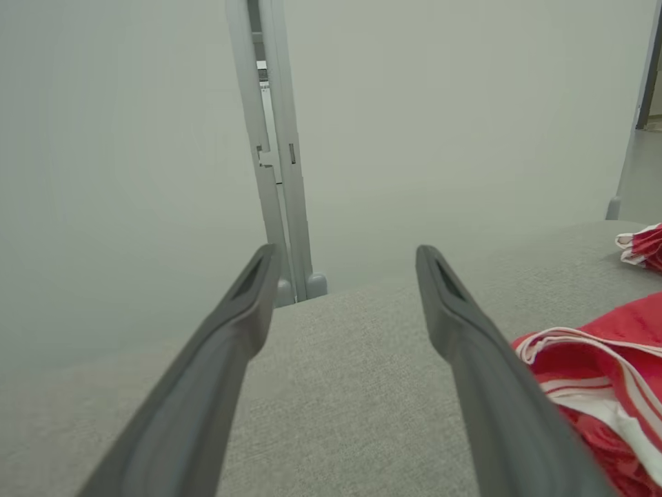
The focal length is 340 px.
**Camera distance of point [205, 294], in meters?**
Its depth is about 0.632 m.

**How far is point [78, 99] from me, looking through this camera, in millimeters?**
Close to 459 mm.

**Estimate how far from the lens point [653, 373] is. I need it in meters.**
Point [653, 373] sits about 0.201 m away.

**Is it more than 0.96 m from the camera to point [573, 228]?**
no

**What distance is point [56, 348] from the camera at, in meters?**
0.575 m from the camera.

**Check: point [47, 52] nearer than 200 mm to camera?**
no

